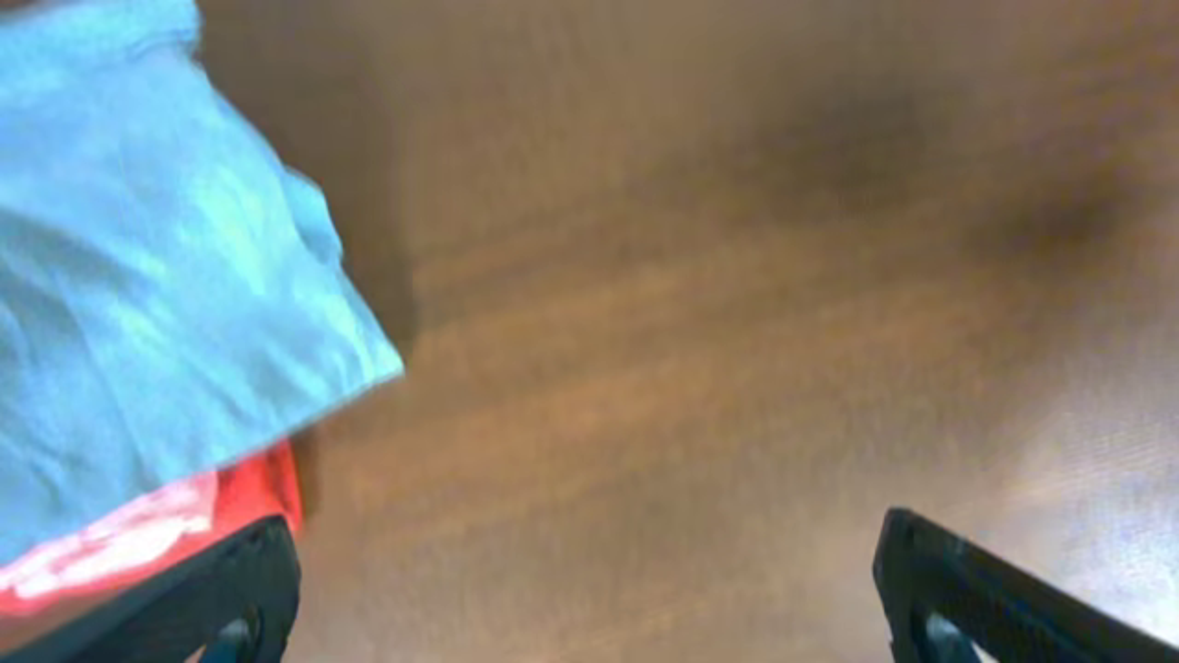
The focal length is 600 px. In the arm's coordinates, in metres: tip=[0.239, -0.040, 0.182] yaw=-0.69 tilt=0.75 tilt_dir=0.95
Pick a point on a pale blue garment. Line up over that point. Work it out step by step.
Pale blue garment: at (190, 332)
Spot straight below the gripper: (610, 523)
Error right in the image ≈ -0.156 m
Error up in the image ≈ 0.067 m
Image right, in the arm's axes = (cos(yaw), sin(yaw)) = (cos(-0.69), sin(-0.69)) = (0.771, -0.637)
Image up, in the arm's axes = (-sin(yaw), cos(yaw)) = (0.637, 0.771)
Move = error right · image right + error up · image up = -0.156 · (0.771, -0.637) + 0.067 · (0.637, 0.771) = (-0.078, 0.151) m
Goal = tip + move = (0.239, -0.040) + (-0.078, 0.151) = (0.161, 0.111) m
Distance to move = √((-0.078)² + 0.151²) = 0.170 m
Already lined up (within 0.02 m)? 0.170 ≥ 0.02, so no
